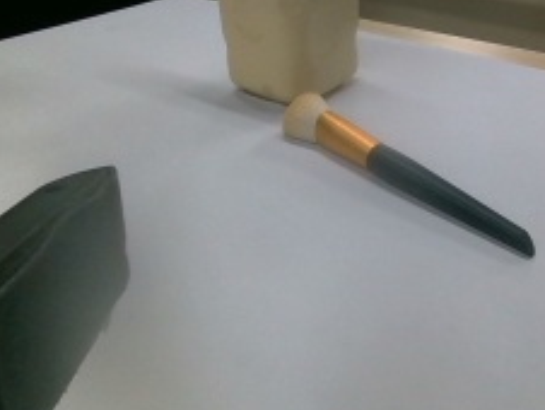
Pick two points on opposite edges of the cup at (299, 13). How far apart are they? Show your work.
True size ≈ 9.5 cm
Opposite edges: (222, 22), (357, 8)
Size in pixels = √((357 - 222)² + (22 - 8)²) = 136 px
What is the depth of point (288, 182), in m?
0.291
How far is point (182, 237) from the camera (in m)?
0.252
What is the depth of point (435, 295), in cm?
21.4
